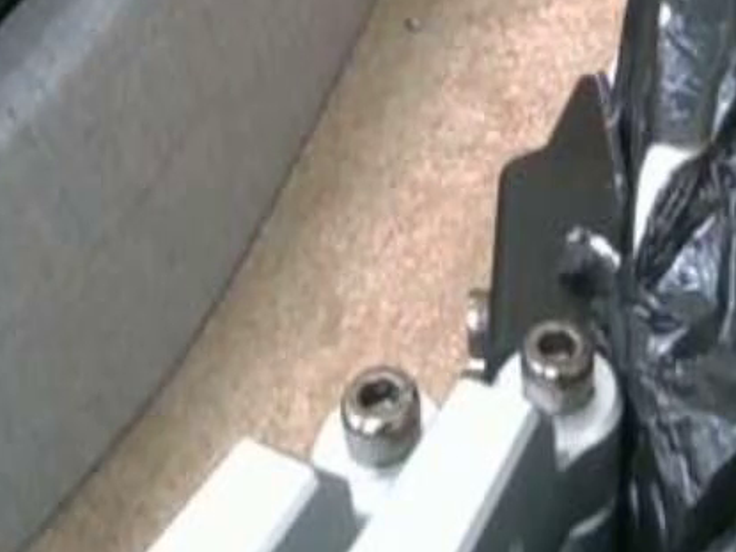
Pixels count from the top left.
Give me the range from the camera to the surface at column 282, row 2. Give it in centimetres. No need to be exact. 51
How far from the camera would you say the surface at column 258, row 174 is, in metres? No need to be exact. 0.53
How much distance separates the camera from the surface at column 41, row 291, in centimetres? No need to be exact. 43
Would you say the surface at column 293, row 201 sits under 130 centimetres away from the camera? Yes.
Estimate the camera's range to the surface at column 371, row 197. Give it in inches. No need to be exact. 21
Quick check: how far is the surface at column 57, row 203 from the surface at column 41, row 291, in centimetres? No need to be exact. 3
